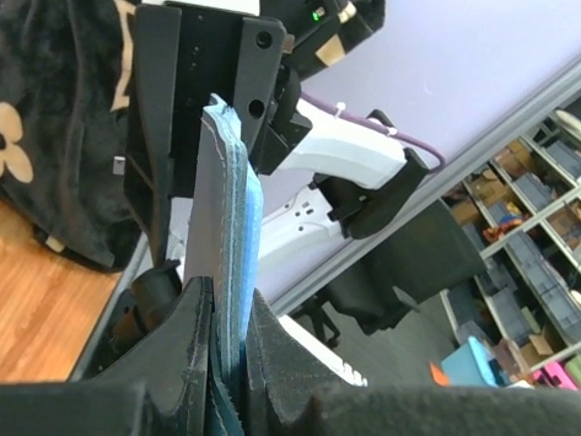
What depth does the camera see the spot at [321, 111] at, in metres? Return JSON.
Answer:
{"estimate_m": 0.480}
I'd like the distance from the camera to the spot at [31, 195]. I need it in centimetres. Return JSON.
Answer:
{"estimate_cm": 65.1}
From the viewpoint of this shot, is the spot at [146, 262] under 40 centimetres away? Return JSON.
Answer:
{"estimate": false}
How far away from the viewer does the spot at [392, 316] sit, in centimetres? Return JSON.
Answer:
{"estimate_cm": 255.2}
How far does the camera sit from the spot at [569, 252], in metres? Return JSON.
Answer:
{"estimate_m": 4.770}
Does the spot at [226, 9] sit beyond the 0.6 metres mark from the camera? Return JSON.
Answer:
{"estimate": false}
